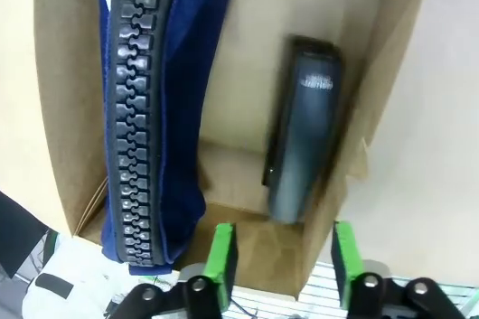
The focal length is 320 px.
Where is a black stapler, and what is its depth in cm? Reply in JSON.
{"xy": [305, 144], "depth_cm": 19.6}
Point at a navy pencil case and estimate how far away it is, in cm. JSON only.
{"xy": [151, 108], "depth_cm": 12.6}
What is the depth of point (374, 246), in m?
0.293
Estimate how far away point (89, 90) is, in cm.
19.5
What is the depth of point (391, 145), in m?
0.236
